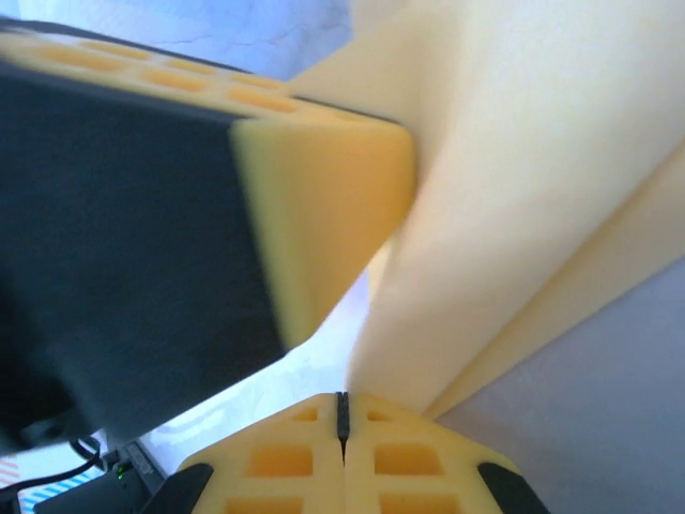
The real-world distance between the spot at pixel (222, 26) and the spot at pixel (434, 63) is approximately 8.5 centimeters.
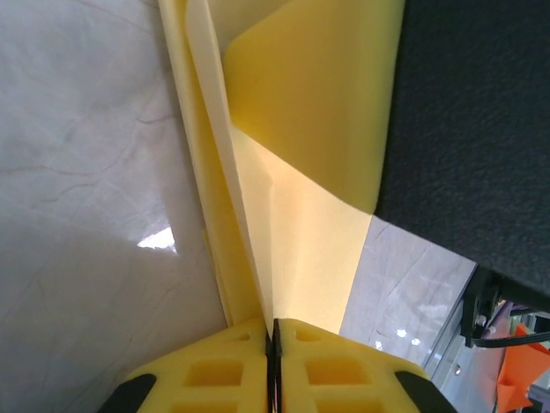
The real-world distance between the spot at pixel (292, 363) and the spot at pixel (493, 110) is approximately 5.3 centimeters.
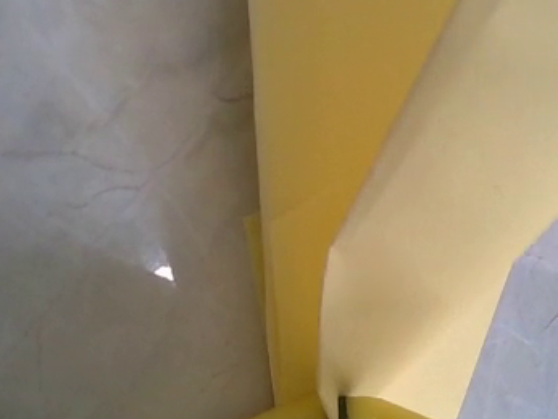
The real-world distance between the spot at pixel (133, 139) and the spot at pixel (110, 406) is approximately 2.9 centimeters.
